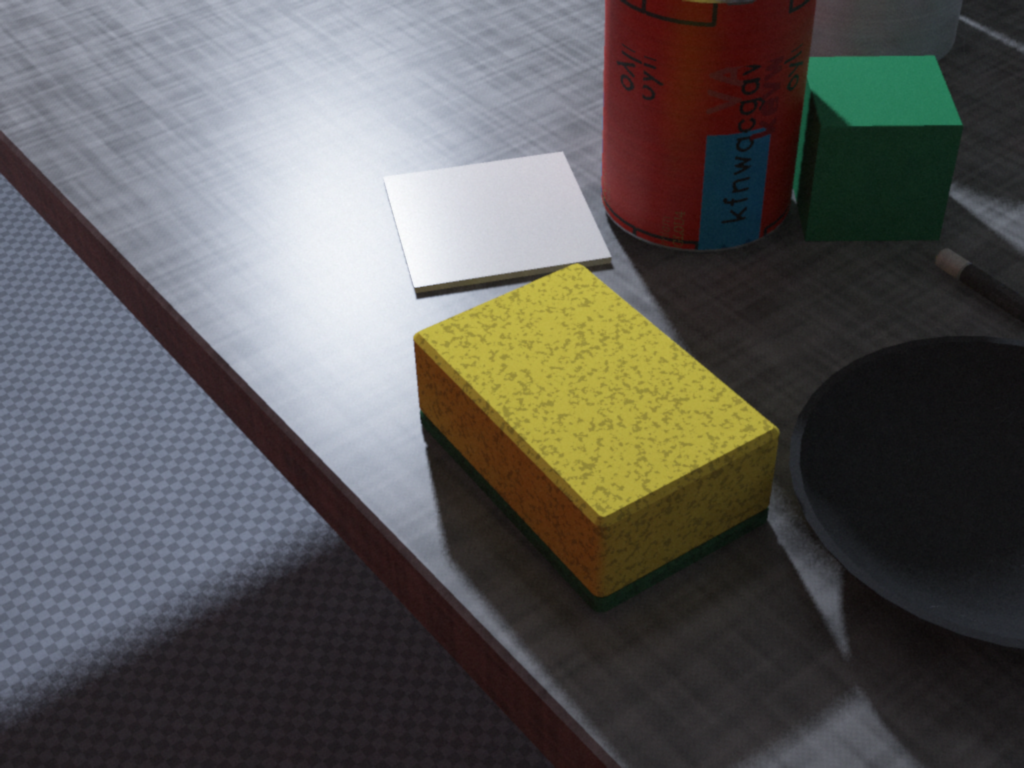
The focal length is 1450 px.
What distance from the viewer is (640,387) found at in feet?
1.42

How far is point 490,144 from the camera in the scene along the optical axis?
1.997 ft

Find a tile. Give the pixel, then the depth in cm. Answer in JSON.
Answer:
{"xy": [493, 221], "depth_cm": 56.2}

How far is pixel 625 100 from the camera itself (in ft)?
1.70

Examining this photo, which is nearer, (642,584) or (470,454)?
(642,584)

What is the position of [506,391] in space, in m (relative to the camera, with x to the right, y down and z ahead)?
(-0.002, 0.002, 0.433)

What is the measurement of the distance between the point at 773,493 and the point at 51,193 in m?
0.33

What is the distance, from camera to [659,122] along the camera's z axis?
511 mm

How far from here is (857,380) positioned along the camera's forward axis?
1.506 feet

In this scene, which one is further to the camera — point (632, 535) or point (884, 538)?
point (884, 538)

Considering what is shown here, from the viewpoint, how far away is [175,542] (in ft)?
4.85

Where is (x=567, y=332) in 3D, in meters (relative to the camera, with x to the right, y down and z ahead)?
(0.017, -0.016, 0.453)

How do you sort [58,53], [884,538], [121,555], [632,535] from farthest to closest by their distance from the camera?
[121,555] > [58,53] > [884,538] > [632,535]

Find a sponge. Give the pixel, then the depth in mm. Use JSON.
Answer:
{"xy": [594, 433], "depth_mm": 419}

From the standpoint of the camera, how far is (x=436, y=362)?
0.45 m

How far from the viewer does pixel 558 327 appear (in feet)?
1.49

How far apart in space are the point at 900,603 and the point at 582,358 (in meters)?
0.12

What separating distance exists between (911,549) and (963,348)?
7.6 cm

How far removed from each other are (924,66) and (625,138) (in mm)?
121
